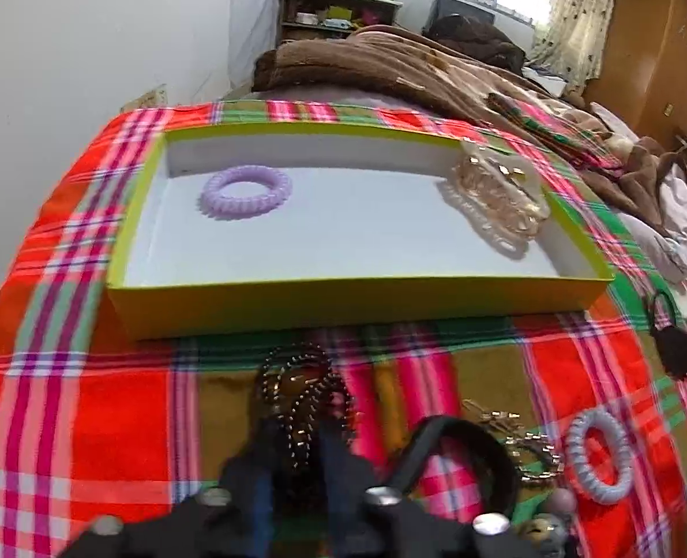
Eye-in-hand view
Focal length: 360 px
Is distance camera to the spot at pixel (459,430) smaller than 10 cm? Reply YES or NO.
NO
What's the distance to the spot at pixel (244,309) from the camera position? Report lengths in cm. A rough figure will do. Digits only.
13
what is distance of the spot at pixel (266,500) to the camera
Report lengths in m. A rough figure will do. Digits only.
0.07
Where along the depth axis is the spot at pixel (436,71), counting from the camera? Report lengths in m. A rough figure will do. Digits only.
0.66
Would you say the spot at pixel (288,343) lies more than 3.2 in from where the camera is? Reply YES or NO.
YES
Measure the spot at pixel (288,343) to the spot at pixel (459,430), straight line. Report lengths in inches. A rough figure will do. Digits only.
3
